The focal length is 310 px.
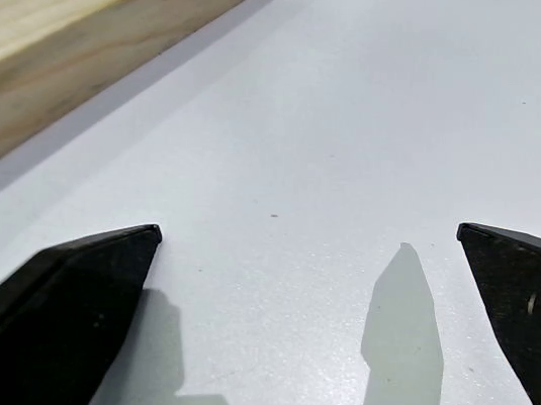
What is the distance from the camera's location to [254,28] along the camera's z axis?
17.6cm

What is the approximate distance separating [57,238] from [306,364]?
91 mm

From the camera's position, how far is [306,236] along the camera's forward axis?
0.115m

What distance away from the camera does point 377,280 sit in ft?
0.353

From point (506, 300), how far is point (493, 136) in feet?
0.370

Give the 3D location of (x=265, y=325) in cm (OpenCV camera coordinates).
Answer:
(-0.2, 4.0, 9.8)

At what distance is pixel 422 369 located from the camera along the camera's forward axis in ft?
0.305

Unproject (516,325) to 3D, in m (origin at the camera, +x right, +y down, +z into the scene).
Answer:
(0.058, 0.029, 0.066)

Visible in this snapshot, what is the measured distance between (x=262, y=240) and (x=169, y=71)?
9.7cm

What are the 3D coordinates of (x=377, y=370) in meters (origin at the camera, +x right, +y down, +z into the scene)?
(0.034, 0.053, 0.093)

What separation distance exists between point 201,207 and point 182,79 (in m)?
0.070

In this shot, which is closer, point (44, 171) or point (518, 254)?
point (518, 254)

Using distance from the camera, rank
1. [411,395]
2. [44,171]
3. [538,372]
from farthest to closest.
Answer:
[44,171] > [411,395] > [538,372]

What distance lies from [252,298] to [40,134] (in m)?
0.103

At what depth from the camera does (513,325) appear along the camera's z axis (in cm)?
6.7

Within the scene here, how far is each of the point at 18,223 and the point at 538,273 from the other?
0.489 feet

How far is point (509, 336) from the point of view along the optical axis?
68 millimetres

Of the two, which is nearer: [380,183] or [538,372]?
[538,372]

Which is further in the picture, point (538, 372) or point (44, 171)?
point (44, 171)

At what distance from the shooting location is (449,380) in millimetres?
91

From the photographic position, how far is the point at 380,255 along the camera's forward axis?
11.2 centimetres

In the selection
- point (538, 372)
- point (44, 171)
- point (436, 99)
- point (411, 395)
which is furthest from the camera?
point (436, 99)

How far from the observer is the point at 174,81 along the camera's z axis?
15.0cm
